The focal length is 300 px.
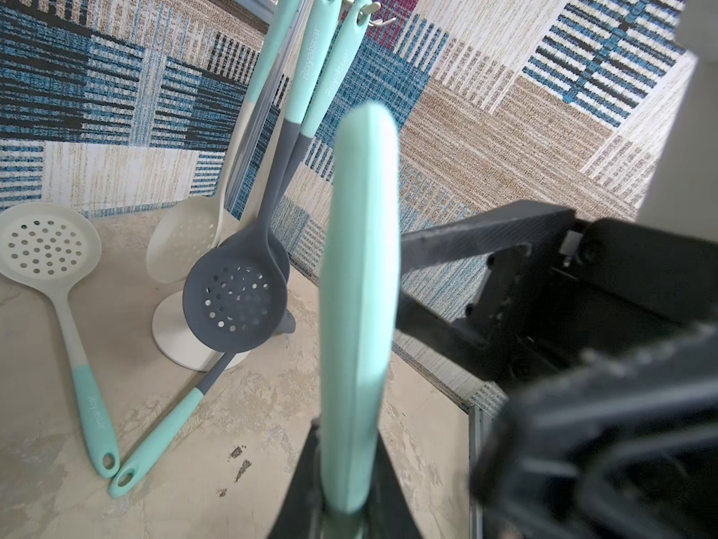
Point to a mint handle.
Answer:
[359,280]

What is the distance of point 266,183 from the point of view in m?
0.274

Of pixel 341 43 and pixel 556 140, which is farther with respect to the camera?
pixel 556 140

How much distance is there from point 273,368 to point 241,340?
15.0 cm

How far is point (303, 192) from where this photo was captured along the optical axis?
0.668 metres

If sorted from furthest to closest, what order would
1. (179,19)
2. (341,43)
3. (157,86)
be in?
(157,86)
(179,19)
(341,43)

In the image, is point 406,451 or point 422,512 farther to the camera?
point 406,451

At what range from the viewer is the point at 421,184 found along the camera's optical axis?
567mm

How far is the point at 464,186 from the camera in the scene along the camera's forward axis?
1.775 feet

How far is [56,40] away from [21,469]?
42.4 centimetres

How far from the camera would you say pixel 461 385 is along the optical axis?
650 millimetres

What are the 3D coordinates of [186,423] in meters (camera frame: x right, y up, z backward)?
(-0.191, -0.158, -0.326)

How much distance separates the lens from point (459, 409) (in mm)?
613

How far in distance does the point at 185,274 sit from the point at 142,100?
33.1cm

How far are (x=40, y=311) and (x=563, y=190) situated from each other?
2.350 feet

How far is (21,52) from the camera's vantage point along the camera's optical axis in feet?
1.018

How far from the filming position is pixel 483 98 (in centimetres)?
49.2

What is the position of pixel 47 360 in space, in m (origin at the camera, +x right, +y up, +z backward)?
(-0.315, -0.086, -0.291)
